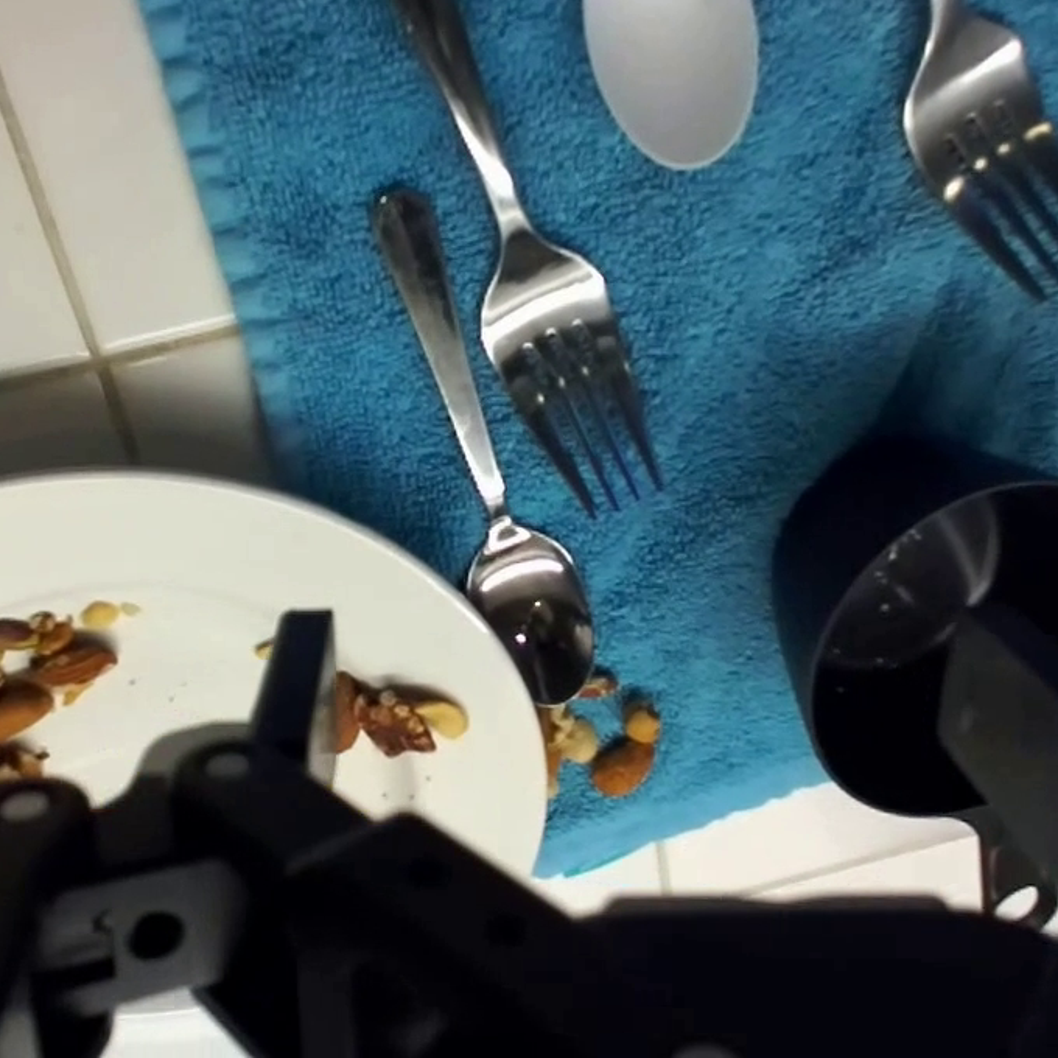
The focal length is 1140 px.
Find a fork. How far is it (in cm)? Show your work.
Position in the image: (979, 129)
Endpoints: (910, 147), (1038, 93)
Size in the image = √((1038 − 910)² + (147 − 93)²) = 139 px
Real size ≈ 2.9 cm
Distance from the camera = focal length × real size / size in the image = 1140 × 2.9 / 139 = 23.8 cm
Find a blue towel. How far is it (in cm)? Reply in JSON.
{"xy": [820, 316], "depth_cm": 27.0}
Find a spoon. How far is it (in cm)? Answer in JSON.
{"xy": [523, 585], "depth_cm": 29.1}
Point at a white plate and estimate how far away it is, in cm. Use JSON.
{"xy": [218, 554], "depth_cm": 25.9}
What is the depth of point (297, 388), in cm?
25.8
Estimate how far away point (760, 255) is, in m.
0.260
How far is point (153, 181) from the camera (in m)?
0.235
